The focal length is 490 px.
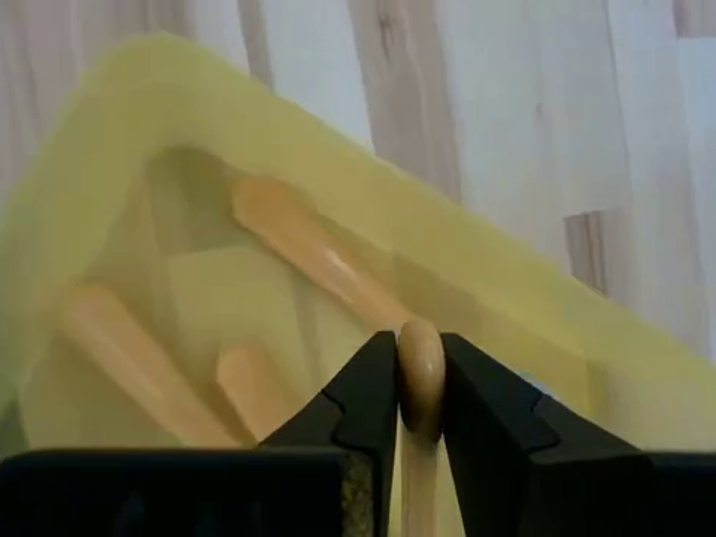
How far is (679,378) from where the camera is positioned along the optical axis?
0.823ft

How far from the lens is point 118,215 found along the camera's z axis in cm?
16.8

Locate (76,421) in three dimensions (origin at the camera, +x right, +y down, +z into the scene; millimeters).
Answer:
(-96, 52, 166)

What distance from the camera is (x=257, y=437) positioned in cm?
17.8

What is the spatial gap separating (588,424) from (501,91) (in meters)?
0.182

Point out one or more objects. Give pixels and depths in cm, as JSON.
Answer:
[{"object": "orange spoon handle", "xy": [419, 372], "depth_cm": 8.8}]

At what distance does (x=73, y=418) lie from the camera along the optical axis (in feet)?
0.542

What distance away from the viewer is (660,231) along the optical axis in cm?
24.4

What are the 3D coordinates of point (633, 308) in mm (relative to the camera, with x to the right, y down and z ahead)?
(140, 20, 240)

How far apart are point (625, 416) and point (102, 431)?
0.237 meters

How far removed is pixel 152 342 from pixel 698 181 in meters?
0.276

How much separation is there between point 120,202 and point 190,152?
30 mm

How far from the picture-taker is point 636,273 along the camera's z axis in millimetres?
240

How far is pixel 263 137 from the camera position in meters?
0.184

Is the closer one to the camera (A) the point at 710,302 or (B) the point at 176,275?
(B) the point at 176,275

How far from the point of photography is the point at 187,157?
0.175 meters

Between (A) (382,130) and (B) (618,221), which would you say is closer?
(A) (382,130)

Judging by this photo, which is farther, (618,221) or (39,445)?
(618,221)
